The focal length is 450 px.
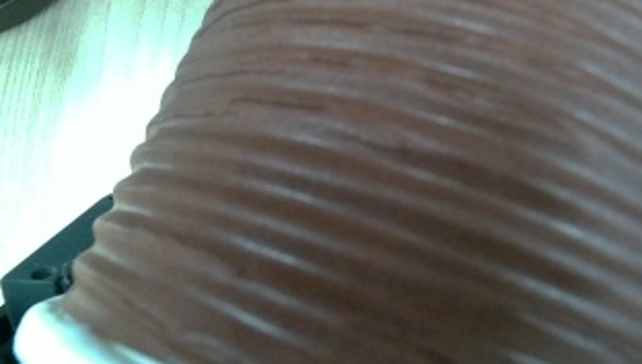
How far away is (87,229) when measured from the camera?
0.254 ft

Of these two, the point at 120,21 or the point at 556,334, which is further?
the point at 120,21

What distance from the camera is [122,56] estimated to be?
0.527 feet

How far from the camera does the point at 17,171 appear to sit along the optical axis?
0.498 feet

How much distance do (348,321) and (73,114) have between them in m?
0.146

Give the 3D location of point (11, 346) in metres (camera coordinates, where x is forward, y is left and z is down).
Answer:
(0.064, 0.045, 0.024)

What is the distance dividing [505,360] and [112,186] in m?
0.143

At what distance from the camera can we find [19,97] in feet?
0.510

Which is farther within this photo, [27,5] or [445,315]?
[27,5]

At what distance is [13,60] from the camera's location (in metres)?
0.157

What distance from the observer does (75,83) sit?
0.158 metres

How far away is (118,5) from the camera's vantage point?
0.163 metres

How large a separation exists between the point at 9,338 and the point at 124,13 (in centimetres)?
13.1

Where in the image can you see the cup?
(464,173)

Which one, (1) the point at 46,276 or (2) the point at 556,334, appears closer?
(2) the point at 556,334

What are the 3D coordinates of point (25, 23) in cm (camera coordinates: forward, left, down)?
(15.9, 10.4, -5.6)

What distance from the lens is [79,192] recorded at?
0.501 feet
